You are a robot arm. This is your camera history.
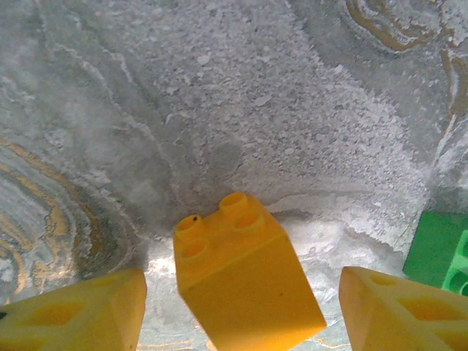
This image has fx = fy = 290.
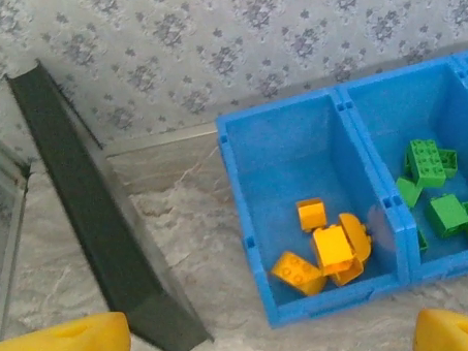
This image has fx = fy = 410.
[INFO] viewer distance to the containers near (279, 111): 49cm.
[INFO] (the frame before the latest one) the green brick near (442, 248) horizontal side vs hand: Right.
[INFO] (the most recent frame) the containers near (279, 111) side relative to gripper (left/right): Right.
